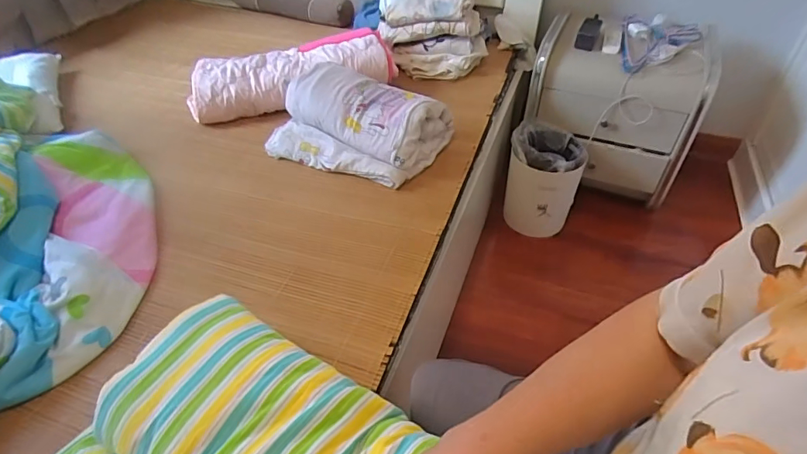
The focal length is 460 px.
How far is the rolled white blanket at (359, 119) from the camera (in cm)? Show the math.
Edge pixels: (287, 87), (446, 145)
True size ≈ 38.4 cm
Size in pixels = √((446 − 287)² + (145 − 87)²) = 169 px
Depth = focal length × true size ÷ size in pixels = 460 × 38.4 ÷ 169 = 104.5 cm
